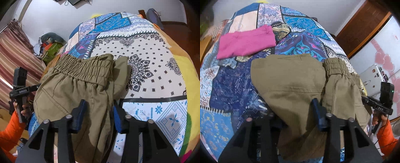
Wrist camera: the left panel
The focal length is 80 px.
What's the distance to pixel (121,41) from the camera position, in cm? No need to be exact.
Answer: About 21 cm
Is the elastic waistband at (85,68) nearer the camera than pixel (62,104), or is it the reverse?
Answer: Pixel (62,104)
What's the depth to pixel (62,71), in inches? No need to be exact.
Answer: About 7 in
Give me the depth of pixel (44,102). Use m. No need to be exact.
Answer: About 0.13 m
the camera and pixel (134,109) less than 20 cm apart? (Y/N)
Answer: Y
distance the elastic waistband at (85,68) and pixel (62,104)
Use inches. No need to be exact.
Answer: About 3 in
